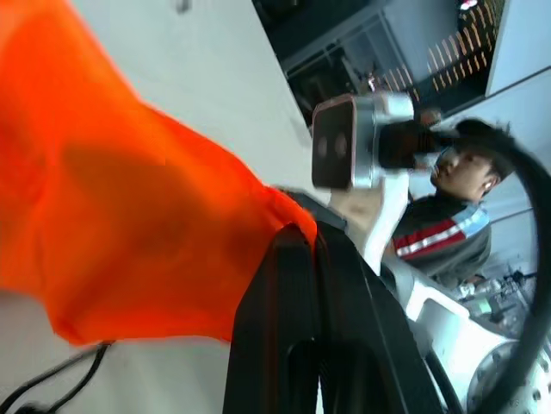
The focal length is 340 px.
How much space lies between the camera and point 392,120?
131 mm

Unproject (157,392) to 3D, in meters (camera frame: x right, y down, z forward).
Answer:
(-0.058, 0.094, 0.169)

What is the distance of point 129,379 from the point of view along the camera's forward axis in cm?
15.7

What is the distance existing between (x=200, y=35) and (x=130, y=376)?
1.254ft

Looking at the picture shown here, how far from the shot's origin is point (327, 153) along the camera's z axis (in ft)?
0.494

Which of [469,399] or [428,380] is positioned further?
[469,399]

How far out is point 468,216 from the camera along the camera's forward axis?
2.996 ft

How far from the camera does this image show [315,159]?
0.161 metres

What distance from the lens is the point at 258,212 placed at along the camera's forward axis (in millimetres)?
100

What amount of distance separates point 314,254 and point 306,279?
0.010 meters

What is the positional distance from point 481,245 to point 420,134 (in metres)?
0.956

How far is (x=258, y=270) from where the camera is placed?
0.072 meters

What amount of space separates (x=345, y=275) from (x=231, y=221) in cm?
4.1

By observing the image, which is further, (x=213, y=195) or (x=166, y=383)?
(x=166, y=383)

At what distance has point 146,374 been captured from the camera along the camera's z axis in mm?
168

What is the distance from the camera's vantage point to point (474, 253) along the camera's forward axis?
91.3 cm

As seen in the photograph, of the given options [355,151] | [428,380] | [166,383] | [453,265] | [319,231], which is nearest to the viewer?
[428,380]

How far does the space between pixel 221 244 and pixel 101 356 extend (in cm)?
9.5

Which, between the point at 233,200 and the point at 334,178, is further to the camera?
the point at 334,178

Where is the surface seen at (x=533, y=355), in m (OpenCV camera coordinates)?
(0.064, 0.037, 0.082)

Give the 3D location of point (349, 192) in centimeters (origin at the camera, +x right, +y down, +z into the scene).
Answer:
(3.2, -0.6, 14.4)

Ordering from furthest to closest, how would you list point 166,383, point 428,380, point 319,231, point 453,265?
point 453,265, point 166,383, point 319,231, point 428,380

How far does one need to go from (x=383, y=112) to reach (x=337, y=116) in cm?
1.9
